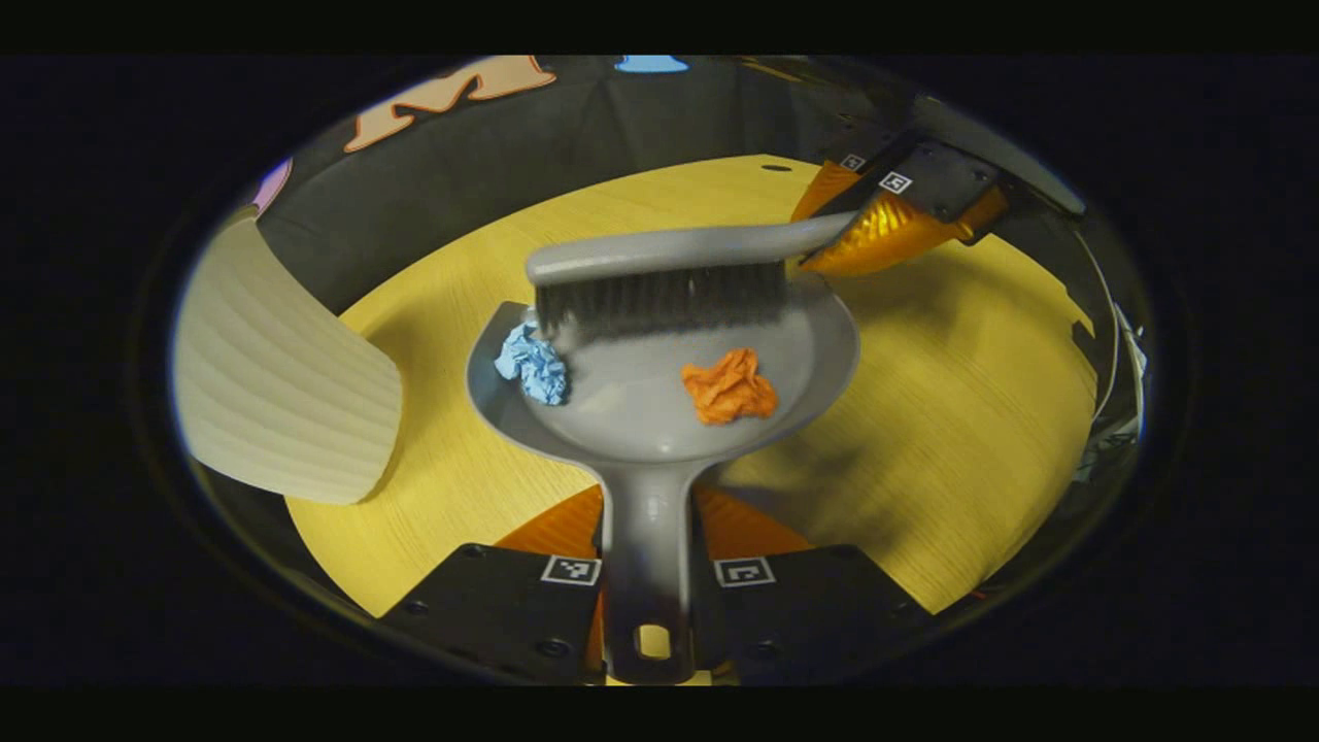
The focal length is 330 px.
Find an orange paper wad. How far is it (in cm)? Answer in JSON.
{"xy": [730, 385], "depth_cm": 16.6}
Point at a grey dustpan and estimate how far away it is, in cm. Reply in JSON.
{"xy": [660, 412], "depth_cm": 17.4}
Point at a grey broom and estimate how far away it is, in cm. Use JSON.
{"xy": [671, 251], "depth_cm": 13.0}
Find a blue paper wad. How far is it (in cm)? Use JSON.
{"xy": [533, 363], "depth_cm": 18.1}
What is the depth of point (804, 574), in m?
0.061
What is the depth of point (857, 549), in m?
0.067
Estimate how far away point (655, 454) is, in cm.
15.9
